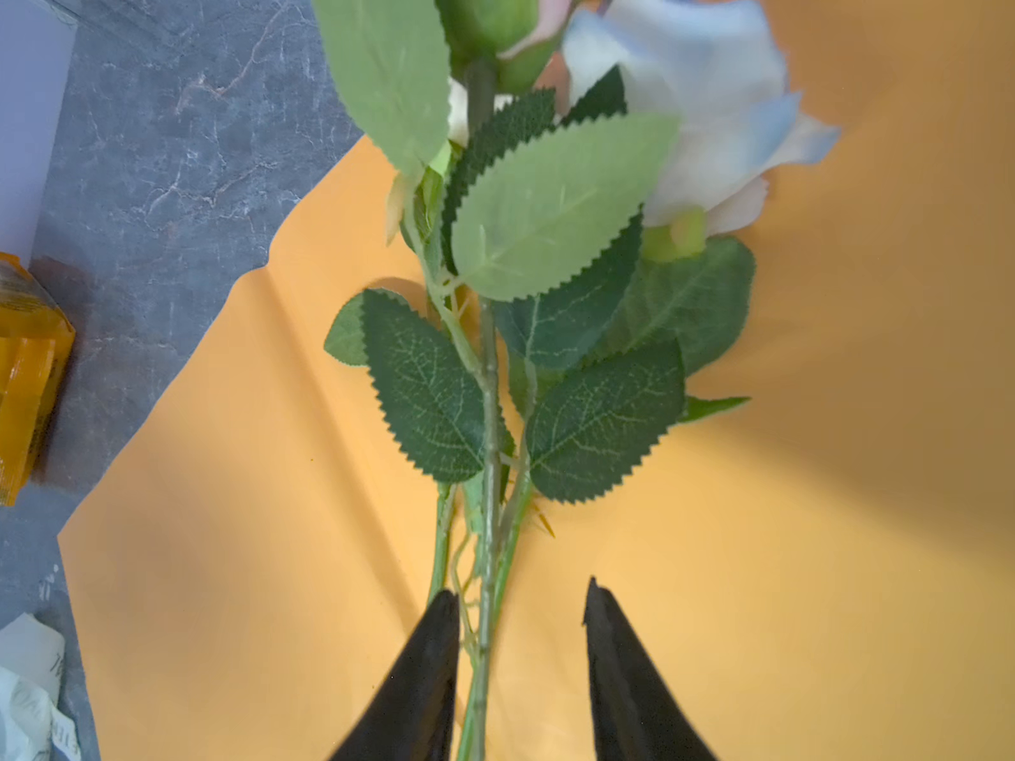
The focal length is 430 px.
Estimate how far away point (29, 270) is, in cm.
37.9
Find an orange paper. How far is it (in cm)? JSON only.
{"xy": [857, 554], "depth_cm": 11.9}
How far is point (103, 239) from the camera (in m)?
0.324
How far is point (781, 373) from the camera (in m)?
0.129
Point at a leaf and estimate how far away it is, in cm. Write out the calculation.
Position in the image: (427, 389)
Opposite edges: (373, 290), (470, 476)
Size in pixels = √((470 − 373)² + (476 − 290)²) = 210 px
True size ≈ 5.7 cm
Distance from the camera = focal length × true size / size in pixels = 430 × 5.7 / 210 = 11.7 cm
